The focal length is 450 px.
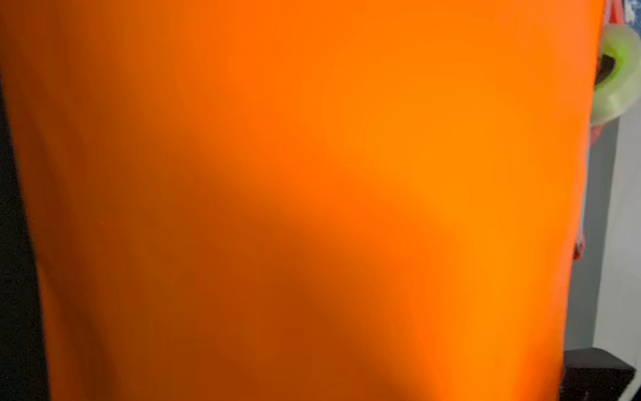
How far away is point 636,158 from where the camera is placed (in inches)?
27.85

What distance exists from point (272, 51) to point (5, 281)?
86mm

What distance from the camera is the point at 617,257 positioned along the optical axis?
0.683 meters

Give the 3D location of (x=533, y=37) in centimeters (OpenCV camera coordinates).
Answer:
(3.5, -2.5, 8.2)

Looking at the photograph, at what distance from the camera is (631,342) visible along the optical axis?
2.122ft

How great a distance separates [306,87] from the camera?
0.204 feet

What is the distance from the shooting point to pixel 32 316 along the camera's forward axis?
0.102 metres

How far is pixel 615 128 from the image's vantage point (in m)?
0.697

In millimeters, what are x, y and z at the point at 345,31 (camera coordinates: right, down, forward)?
(3, -21, 64)

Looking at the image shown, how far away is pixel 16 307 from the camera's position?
0.327 ft

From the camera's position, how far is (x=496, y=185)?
0.084 meters

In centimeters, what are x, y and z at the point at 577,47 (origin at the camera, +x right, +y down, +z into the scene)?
(4.7, -2.6, 9.1)

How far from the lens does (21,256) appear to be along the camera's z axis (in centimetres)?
10.1
